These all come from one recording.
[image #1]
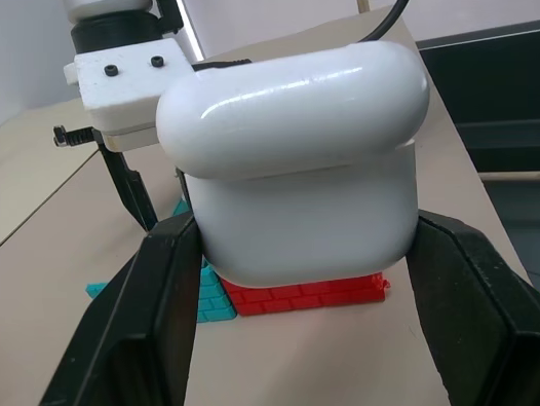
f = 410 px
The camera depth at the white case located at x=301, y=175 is 3.2 inches.
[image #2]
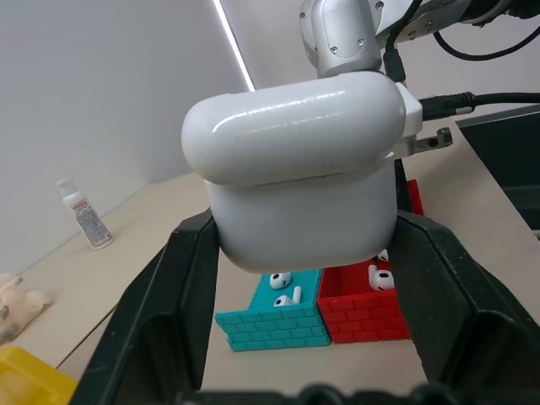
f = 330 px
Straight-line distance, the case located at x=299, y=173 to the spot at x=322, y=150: 0.3 inches.
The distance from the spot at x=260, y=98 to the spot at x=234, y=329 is 7.1 inches.
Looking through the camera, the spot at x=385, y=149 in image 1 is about 3.0 inches away.
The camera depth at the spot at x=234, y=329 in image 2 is 8.6 inches.
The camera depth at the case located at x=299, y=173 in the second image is 3.0 inches.
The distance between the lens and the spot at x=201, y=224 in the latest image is 3.3 inches.
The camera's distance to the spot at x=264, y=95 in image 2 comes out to 3.0 inches.
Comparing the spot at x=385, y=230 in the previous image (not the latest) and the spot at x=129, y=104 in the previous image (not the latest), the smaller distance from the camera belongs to the spot at x=385, y=230 in the previous image (not the latest).
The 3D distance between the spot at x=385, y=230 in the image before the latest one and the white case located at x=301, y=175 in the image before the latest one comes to 0.8 inches.
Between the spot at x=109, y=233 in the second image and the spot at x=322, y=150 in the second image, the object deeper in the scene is the spot at x=109, y=233 in the second image.
